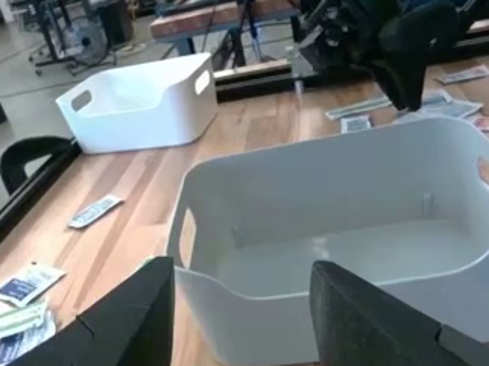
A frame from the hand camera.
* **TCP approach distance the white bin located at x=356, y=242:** 24.3 centimeters.
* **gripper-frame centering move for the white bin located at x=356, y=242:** 10.1 centimeters right, 10.0 centimeters down.
